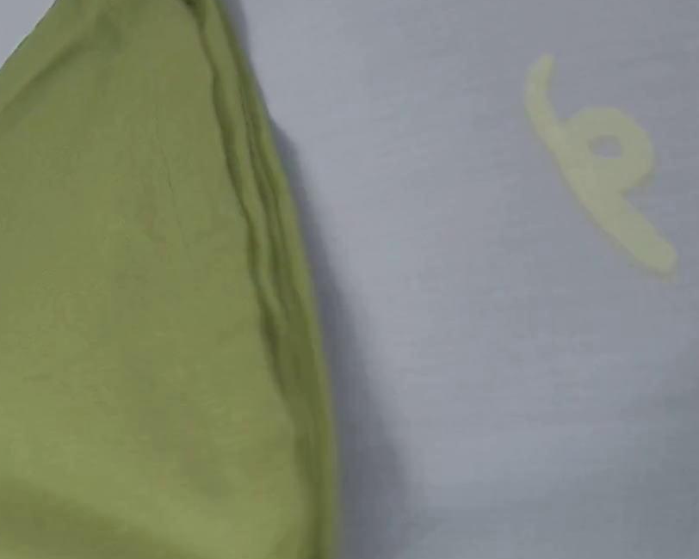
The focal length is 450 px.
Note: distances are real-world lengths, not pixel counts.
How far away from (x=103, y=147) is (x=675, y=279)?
0.516 feet

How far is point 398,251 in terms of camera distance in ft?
0.346

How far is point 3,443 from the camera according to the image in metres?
0.138

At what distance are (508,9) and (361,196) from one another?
0.196ft

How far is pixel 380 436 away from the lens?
0.101m

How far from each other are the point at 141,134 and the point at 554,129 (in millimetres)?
110

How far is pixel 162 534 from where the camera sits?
109mm

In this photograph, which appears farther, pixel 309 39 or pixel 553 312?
pixel 309 39

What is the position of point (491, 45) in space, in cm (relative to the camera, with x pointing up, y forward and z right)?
(5.7, 10.4, 3.5)

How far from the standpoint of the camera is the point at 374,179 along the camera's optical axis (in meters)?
0.110

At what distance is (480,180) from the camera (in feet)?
0.332

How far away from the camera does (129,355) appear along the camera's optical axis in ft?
0.387

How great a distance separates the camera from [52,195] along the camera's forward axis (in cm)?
13.7

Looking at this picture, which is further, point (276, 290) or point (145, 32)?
point (145, 32)

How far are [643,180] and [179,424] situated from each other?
4.96 inches

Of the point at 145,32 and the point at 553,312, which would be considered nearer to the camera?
the point at 553,312

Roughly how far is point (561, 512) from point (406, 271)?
0.064 metres

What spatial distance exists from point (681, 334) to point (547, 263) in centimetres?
3.2

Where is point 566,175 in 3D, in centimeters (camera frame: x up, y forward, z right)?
(2.4, 9.5, 4.7)

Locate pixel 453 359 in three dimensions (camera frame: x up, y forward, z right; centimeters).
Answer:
(-1.7, 9.8, 2.3)

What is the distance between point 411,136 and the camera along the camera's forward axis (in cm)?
10.8

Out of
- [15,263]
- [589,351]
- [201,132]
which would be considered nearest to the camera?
[589,351]

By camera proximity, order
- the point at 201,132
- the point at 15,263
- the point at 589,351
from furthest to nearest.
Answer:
the point at 15,263
the point at 201,132
the point at 589,351
